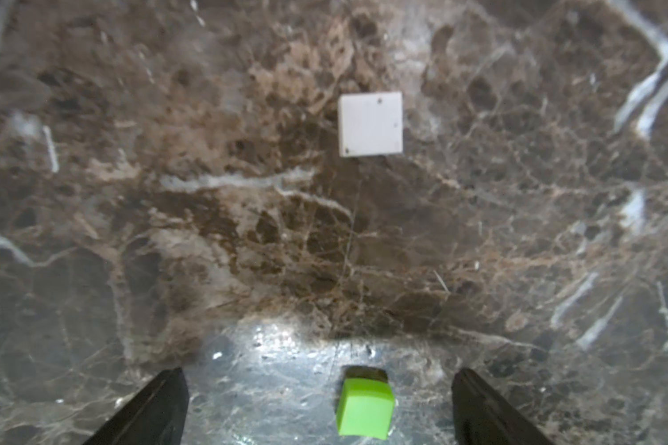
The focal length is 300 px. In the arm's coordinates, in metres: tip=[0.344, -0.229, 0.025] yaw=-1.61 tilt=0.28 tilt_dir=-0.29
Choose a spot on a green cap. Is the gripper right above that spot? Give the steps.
Green cap: at (365, 408)
Going straight down, the gripper lands at: (313, 357)
Gap right in the image ~ 0.018 m
Gap up in the image ~ -0.015 m
Image right, in the arm's axes = (cos(yaw), sin(yaw)) = (cos(-1.61), sin(-1.61)) = (-0.039, -0.999)
Image up, in the arm's axes = (-sin(yaw), cos(yaw)) = (0.999, -0.039)
Move = gap right * image right + gap up * image up = 0.018 * (-0.039, -0.999) + (-0.015) * (0.999, -0.039) = (-0.016, -0.017) m
New position = tip + move = (0.344, -0.229) + (-0.016, -0.017) = (0.328, -0.246) m
Distance to move = sqrt((-0.016)**2 + (-0.017)**2) = 0.023 m
Lined up (within 0.02 m)? 0.023 >= 0.02, so no
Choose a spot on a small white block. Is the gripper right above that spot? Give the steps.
Small white block: at (368, 113)
Going straight down, the gripper lands at: (313, 357)
Gap right in the image ~ 0.016 m
Gap up in the image ~ 0.079 m
Image right, in the arm's axes = (cos(yaw), sin(yaw)) = (cos(-1.61), sin(-1.61)) = (-0.039, -0.999)
Image up, in the arm's axes = (-sin(yaw), cos(yaw)) = (0.999, -0.039)
Move = gap right * image right + gap up * image up = 0.016 * (-0.039, -0.999) + 0.079 * (0.999, -0.039) = (0.078, -0.019) m
New position = tip + move = (0.344, -0.229) + (0.078, -0.019) = (0.422, -0.248) m
Distance to move = sqrt(0.078**2 + (-0.019)**2) = 0.080 m
Lined up (within 0.02 m)? 0.080 >= 0.02, so no
